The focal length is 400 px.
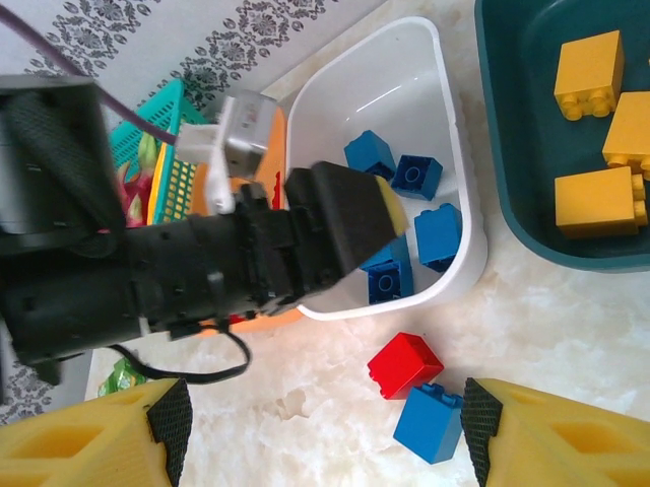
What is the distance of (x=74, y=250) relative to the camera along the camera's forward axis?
159 millimetres

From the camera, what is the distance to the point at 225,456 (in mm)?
424

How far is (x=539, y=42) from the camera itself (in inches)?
12.25

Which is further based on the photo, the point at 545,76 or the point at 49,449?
the point at 545,76

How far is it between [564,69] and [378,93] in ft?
0.591

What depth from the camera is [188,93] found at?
0.583m

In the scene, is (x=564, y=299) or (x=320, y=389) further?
(x=320, y=389)

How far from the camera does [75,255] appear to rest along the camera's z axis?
162mm

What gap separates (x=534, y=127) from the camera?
0.968ft

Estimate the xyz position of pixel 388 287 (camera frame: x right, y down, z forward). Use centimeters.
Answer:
(5.1, 3.2, 32.5)

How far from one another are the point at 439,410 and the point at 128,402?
8.98 inches

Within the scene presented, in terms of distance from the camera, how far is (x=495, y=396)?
0.257ft

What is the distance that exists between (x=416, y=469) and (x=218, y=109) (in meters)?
0.549

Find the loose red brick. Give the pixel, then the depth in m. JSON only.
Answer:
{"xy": [404, 363], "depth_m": 0.285}

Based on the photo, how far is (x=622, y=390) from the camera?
0.226 meters

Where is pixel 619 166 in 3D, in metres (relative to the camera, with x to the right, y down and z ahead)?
(0.179, -0.050, 0.241)

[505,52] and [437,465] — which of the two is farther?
[505,52]

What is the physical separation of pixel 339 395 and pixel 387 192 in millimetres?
212
